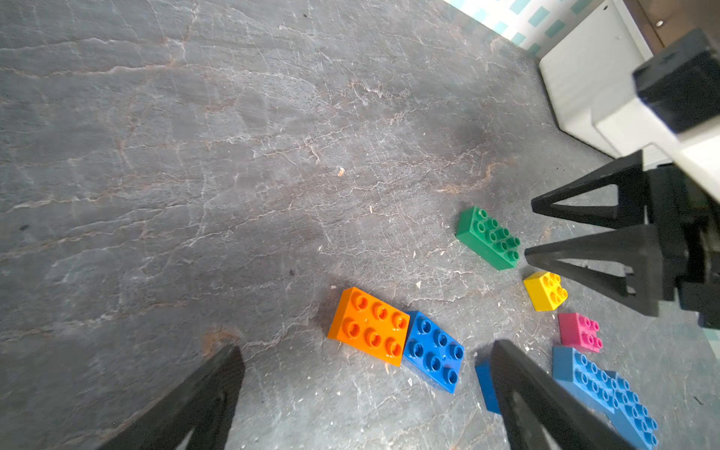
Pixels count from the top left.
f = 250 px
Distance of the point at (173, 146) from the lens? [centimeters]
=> approx. 16.3 cm
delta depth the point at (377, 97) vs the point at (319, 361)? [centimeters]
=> approx. 10.5 cm
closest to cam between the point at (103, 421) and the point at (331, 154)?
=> the point at (103, 421)
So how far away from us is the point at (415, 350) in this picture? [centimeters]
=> approx. 16.9 cm
